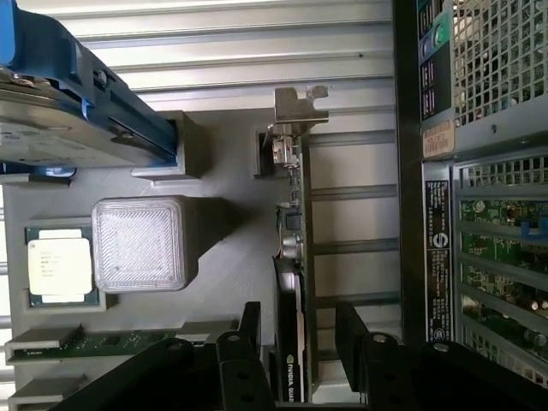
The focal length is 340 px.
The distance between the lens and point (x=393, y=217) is 24.5 cm.
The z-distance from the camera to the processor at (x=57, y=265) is 22.3 cm.
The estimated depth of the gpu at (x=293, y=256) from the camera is 16.7 cm.
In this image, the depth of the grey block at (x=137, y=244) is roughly 9.8 cm.
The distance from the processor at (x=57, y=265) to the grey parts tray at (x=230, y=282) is 11.6 cm.
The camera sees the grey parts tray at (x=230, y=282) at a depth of 24.0 cm.
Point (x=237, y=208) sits 24.0 cm from the camera.
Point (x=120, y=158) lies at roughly 19.7 cm from the camera.
